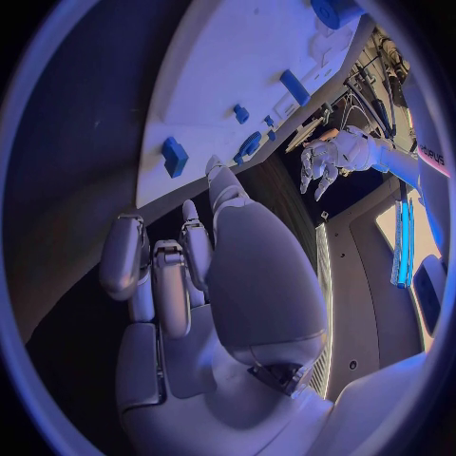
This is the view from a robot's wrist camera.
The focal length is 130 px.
What is the maximum extent of the blue block @ (x=174, y=155)? Give it in centimetres. Digits only.
2.9

If I'm looking through this camera, how far away is the blue block @ (x=174, y=155)? Give it in centimetres. Digits only.
9.4

